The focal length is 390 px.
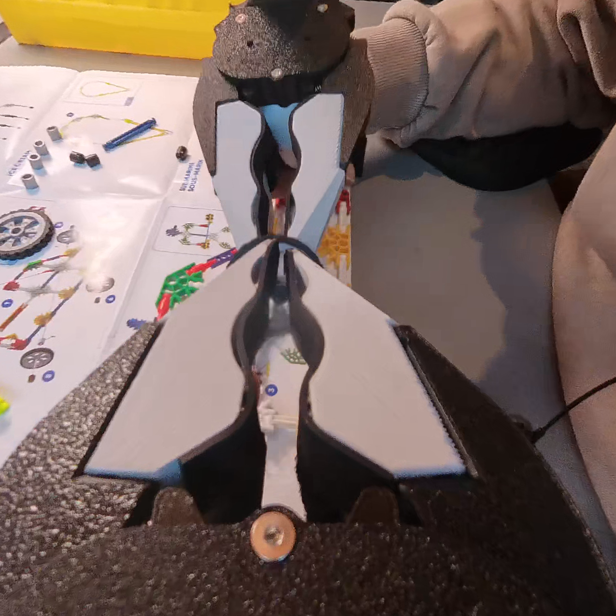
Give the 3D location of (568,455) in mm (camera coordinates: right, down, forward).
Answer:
(132, 74, 213)

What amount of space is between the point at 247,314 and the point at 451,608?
69 millimetres

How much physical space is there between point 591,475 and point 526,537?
18.2 centimetres

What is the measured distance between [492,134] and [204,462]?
0.35 meters

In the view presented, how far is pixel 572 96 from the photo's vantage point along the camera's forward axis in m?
0.31

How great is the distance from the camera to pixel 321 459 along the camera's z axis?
0.07 meters

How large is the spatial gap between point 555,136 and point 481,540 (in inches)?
14.70

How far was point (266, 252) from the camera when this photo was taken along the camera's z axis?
0.12m

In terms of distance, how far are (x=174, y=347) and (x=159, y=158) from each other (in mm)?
289

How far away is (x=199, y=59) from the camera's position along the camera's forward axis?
16.52 inches

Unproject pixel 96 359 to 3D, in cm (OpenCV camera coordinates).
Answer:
(-12.4, 2.9, 22.0)

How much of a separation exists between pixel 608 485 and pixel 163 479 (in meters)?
0.21

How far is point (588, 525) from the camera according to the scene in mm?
195

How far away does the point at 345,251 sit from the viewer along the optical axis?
0.894 feet

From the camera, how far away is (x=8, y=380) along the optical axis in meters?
0.21

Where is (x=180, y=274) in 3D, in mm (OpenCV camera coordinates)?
(-87, -23, 256)

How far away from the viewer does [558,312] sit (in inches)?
9.90

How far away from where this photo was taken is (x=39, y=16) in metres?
0.39
